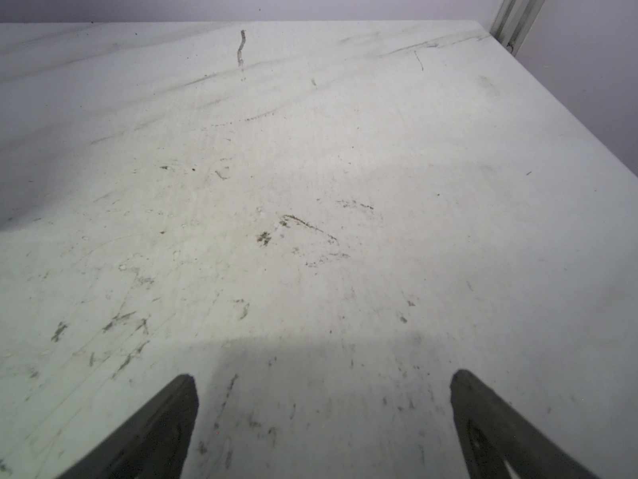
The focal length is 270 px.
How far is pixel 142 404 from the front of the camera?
10.9 centimetres

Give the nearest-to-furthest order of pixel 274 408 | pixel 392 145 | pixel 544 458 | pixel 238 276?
pixel 544 458, pixel 274 408, pixel 238 276, pixel 392 145

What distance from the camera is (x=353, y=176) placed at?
0.611ft

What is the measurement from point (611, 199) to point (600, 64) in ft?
0.488

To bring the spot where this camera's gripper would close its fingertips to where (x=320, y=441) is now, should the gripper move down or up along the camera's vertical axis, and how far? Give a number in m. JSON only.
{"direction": "down", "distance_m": 0.024}

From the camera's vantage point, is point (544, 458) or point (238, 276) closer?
point (544, 458)

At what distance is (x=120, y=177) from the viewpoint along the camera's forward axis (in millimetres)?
173

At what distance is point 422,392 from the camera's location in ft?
0.383

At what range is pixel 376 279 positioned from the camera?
0.474 ft

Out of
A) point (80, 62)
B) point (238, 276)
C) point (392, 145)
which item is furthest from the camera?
point (80, 62)

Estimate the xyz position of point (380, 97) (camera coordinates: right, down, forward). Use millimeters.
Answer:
(57, -122, 245)

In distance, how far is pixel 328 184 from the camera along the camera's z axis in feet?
0.592

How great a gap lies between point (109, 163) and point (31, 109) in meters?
0.096

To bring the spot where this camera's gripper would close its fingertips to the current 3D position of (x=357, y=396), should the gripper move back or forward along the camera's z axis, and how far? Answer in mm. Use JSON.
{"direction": "forward", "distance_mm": 19}

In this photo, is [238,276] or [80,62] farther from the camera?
[80,62]

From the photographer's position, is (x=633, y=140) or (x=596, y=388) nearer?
(x=596, y=388)

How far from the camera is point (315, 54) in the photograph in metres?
0.285

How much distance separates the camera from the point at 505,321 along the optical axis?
5.36 inches

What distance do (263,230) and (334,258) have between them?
0.044 metres

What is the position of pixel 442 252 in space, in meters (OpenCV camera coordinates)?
(0.072, 0.007, 0.156)

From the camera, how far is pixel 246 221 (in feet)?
0.526

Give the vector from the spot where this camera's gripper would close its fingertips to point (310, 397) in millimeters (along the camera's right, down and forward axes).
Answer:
(-5, 12, 17)

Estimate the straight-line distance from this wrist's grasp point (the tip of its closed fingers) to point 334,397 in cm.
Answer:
2.3

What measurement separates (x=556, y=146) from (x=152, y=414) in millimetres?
308

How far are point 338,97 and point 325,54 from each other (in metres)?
0.081

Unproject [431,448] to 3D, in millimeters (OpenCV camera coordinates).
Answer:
(44, 77, 106)

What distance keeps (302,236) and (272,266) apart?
2.4 centimetres
